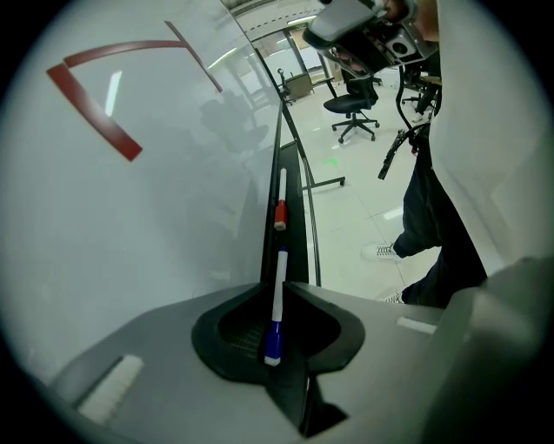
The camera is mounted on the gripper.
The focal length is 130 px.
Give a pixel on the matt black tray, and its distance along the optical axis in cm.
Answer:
(294,195), 17.8 centimeters
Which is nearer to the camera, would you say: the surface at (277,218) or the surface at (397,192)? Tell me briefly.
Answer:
Looks like the surface at (277,218).
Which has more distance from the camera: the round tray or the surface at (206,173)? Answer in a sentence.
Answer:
This photo doesn't show any round tray.
